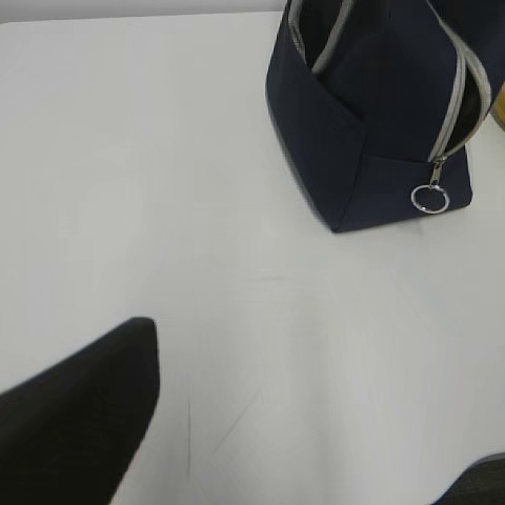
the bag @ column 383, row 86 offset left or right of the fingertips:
right: 1.1 inches
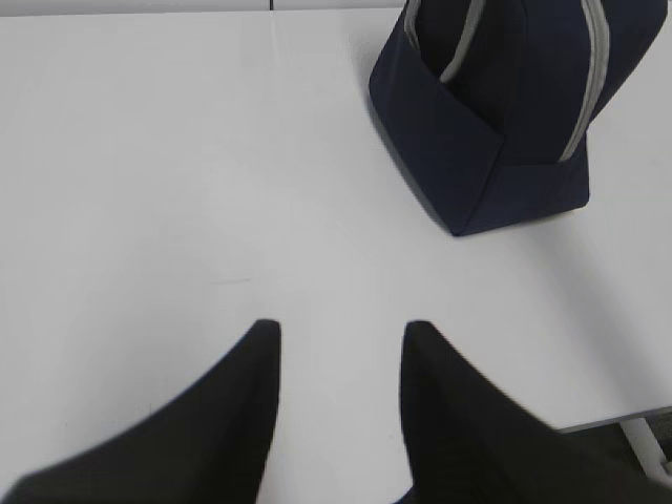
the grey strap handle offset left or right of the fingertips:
right: 3.5 inches
